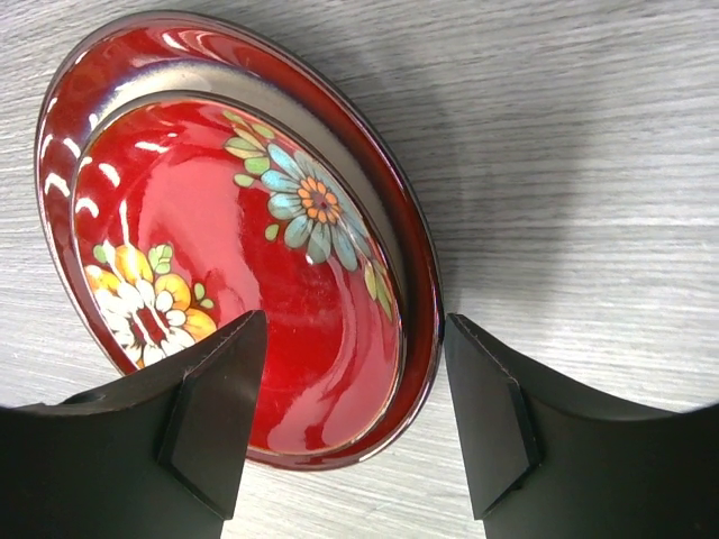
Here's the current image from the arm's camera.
**State the distance between the gripper fingertips and the dark red flowered plate seen at (216, 188).
(1) 73 mm
(2) 176 mm
(3) 114 mm**
(1)

